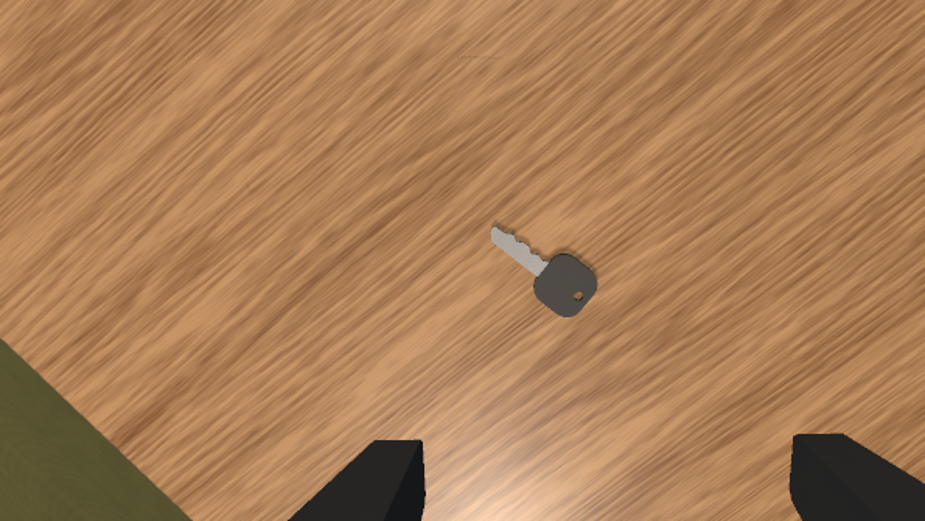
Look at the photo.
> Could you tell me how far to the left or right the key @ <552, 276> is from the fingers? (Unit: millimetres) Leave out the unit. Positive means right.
-6
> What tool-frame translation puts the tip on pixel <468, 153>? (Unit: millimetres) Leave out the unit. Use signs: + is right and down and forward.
(-40, -33, +201)
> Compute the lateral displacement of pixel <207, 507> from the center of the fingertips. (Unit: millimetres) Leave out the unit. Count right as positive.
-161
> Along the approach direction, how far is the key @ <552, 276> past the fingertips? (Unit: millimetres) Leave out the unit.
197
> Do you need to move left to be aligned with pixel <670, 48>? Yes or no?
No.
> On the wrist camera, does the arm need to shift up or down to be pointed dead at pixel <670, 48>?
up
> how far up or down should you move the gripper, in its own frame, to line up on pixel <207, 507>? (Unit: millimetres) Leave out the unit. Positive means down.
+122
